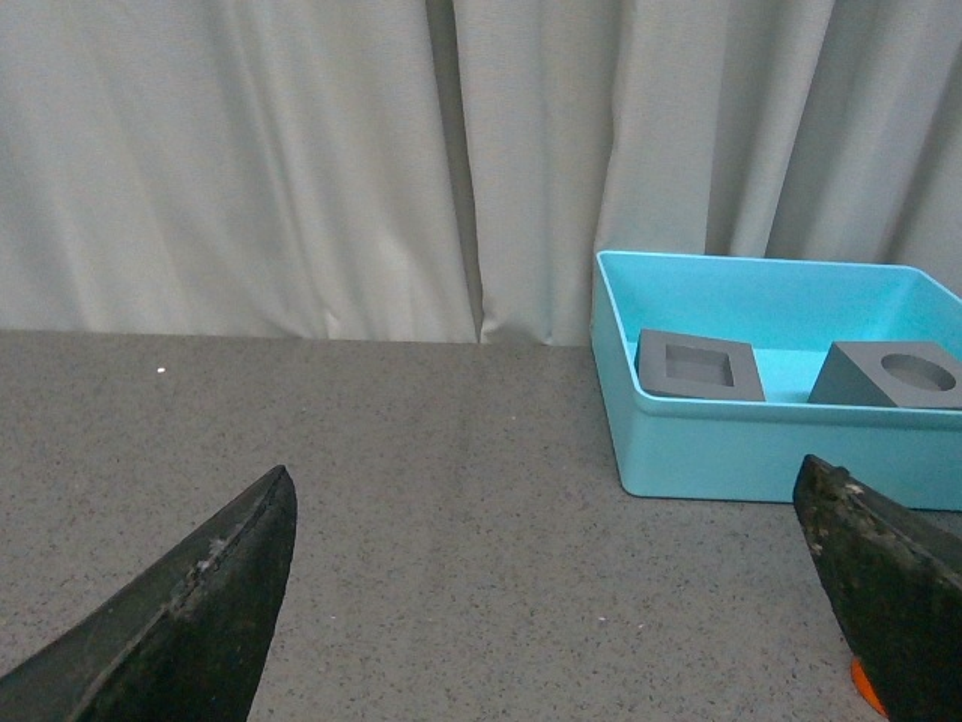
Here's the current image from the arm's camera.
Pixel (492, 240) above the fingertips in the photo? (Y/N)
Y
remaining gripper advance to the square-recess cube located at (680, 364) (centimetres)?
~34.0 centimeters
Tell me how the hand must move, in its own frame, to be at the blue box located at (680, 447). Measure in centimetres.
right by 12.9 centimeters, then down by 18.9 centimeters, then forward by 25.6 centimeters
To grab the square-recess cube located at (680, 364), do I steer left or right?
right
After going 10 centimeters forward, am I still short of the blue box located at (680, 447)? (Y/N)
Y
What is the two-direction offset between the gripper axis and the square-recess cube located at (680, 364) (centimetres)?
right by 15.0 centimeters, then down by 17.0 centimeters
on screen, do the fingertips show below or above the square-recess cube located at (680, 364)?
below
